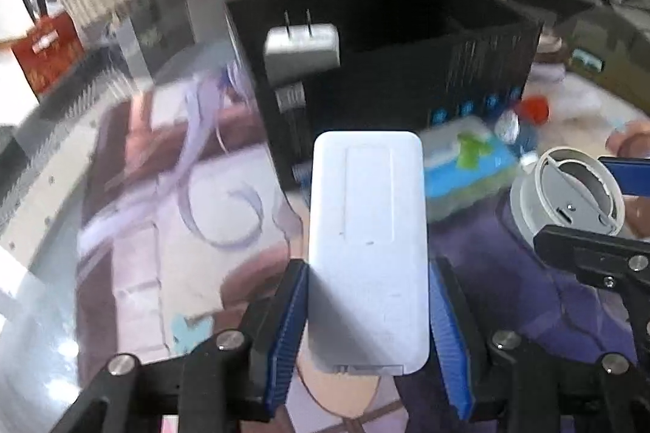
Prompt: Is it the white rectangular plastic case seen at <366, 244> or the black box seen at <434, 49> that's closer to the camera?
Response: The white rectangular plastic case.

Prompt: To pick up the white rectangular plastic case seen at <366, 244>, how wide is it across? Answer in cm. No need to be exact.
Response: Approx. 4 centimeters.

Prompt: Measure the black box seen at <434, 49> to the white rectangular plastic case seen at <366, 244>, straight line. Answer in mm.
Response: Approx. 108 millimeters.

